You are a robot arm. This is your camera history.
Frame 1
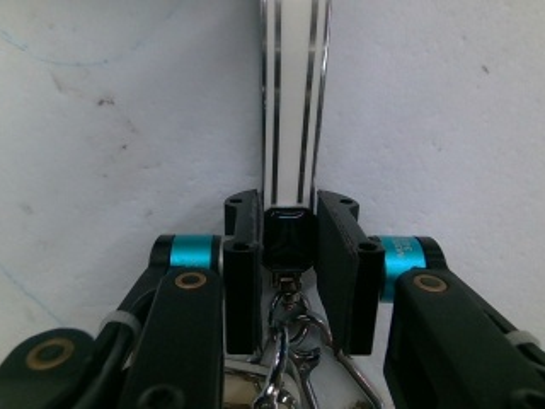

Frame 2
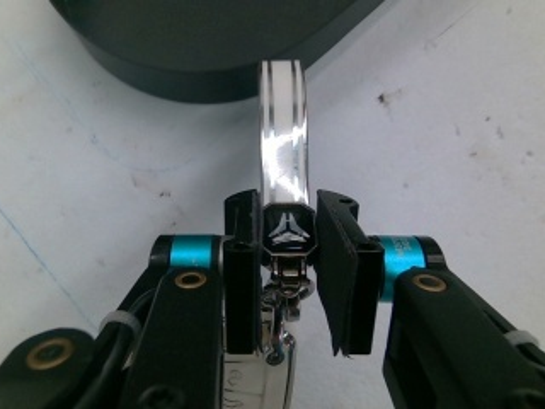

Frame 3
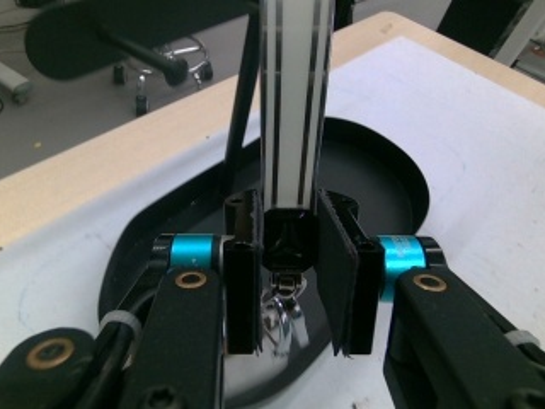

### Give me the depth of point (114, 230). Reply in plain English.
In this image, the depth of point (114, 230) is roughly 28.5 centimeters.

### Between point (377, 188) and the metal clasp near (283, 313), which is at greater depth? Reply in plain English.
Depth comparison of point (377, 188) and the metal clasp near (283, 313): the farther is point (377, 188).

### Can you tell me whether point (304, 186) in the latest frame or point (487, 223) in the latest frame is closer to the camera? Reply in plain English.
Point (304, 186) in the latest frame and point (487, 223) in the latest frame differ in depth, and the closer of them is point (304, 186) in the latest frame.

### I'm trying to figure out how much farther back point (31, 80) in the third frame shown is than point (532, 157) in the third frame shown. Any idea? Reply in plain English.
How much farther point (31, 80) in the third frame shown is than point (532, 157) in the third frame shown from the camera: 95.2 centimeters.

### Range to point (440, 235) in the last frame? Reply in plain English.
Measured from the camera, point (440, 235) in the last frame is 33.5 centimeters away.

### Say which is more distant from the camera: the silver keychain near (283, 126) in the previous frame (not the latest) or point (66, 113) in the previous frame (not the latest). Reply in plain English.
Looking at the silver keychain near (283, 126) in the previous frame (not the latest) and point (66, 113) in the previous frame (not the latest), the one further back is point (66, 113) in the previous frame (not the latest).

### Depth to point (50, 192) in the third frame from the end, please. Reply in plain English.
Point (50, 192) in the third frame from the end sits 10.9 centimeters from the camera.

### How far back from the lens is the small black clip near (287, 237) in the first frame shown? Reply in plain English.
From the look of it, the small black clip near (287, 237) in the first frame shown is 8.8 centimeters from the camera.

